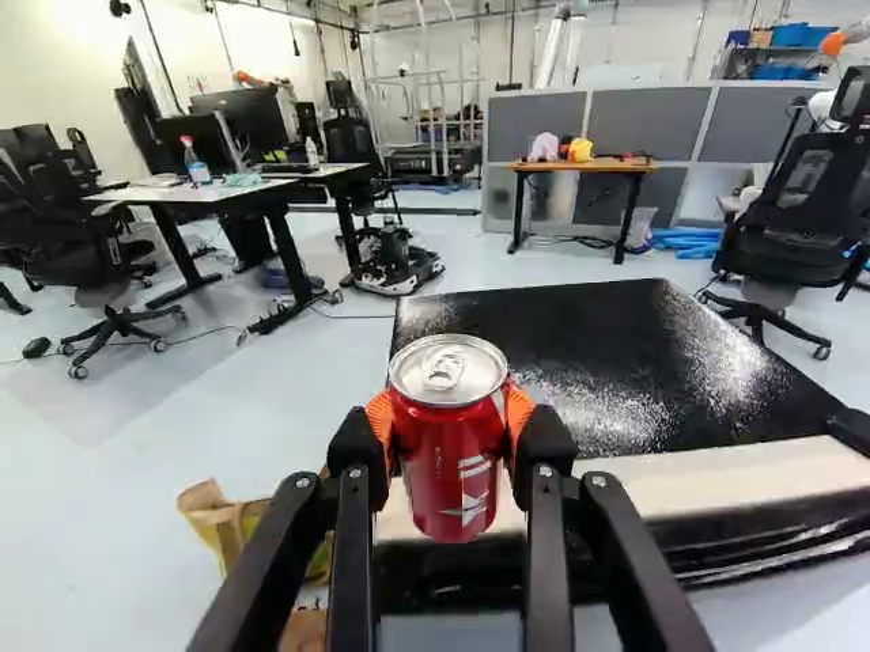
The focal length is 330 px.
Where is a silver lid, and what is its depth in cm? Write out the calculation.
Pixel: (451, 370)
Opposite edges: (389, 370), (506, 370)
Size in pixels = 506 - 389 = 117 px
Physical size ≈ 5.2 cm
Distance from the camera = focal length * physical size / size in pixels = 330 * 5.2 / 117 = 14.7 cm
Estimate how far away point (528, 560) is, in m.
0.095
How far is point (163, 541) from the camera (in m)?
0.990
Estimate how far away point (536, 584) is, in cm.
8.9
